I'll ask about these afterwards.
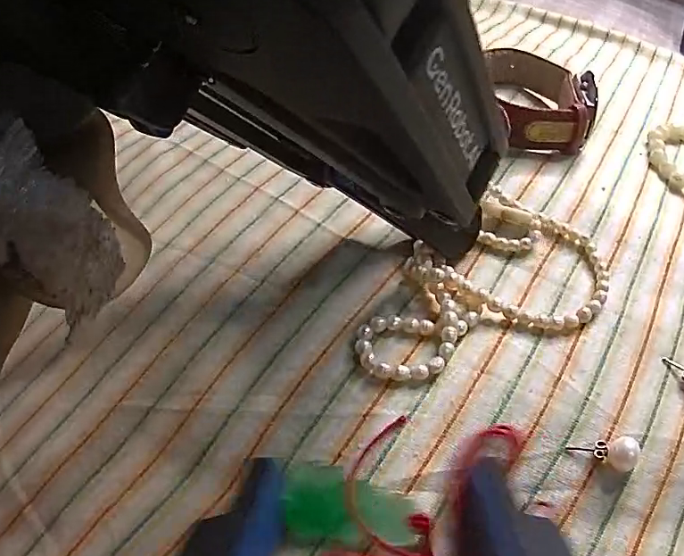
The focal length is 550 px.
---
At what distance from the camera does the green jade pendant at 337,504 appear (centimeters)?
~11 cm
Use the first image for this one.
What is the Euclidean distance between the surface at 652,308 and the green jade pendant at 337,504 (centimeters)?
~11 cm
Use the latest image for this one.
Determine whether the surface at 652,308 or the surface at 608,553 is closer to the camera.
the surface at 608,553
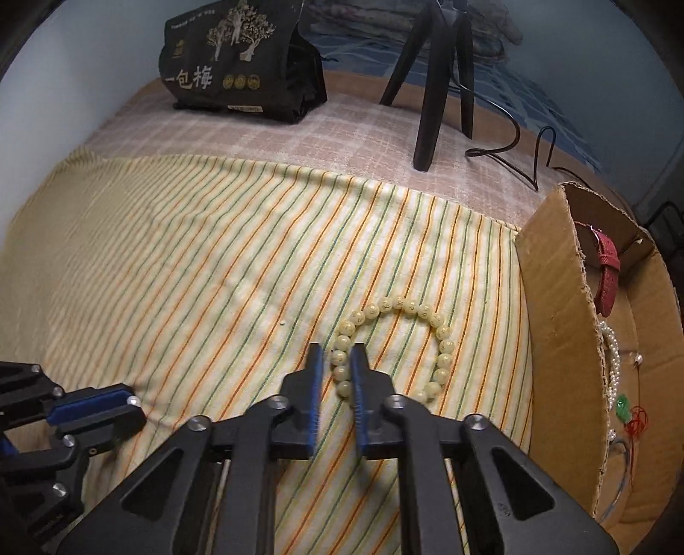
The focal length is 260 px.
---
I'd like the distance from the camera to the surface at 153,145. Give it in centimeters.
~21 cm
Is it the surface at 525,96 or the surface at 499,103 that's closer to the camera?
the surface at 499,103
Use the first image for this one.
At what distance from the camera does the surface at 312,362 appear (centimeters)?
~14 cm
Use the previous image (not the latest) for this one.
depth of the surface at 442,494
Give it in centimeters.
~11 cm
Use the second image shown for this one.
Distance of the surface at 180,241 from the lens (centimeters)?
~15 cm
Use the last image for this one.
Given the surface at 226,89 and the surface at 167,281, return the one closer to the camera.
the surface at 167,281
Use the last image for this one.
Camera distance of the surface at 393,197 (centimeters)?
~16 cm
